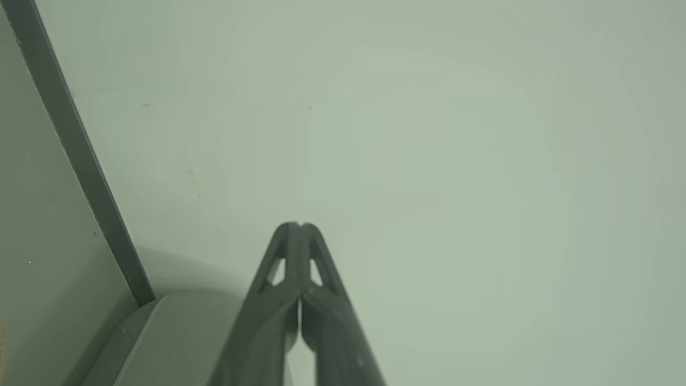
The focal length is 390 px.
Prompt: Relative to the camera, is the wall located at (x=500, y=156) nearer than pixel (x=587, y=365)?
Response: yep

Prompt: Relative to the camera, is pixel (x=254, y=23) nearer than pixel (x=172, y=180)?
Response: yep

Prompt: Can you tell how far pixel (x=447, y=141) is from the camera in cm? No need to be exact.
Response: 59cm

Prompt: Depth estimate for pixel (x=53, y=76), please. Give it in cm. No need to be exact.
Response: 54cm

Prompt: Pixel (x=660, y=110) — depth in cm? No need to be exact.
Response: 53cm

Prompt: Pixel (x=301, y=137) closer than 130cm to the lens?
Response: yep

